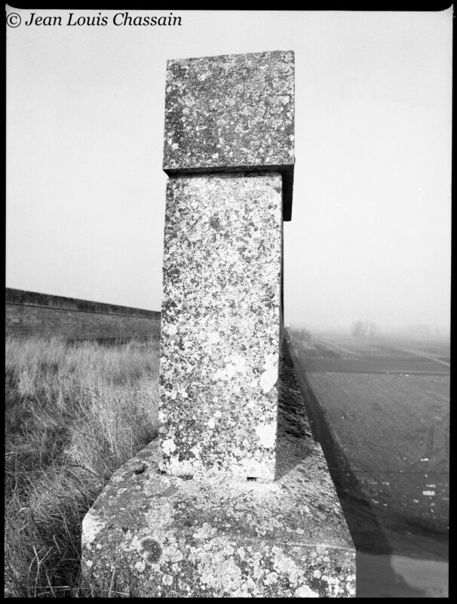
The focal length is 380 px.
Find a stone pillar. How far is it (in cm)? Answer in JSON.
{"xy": [225, 368], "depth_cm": 87.6}
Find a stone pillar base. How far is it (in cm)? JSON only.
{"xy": [225, 524], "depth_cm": 77.0}
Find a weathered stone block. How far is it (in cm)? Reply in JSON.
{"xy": [220, 325], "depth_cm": 87.9}
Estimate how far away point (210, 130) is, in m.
0.898
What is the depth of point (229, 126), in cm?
89.2
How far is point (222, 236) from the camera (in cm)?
88.9
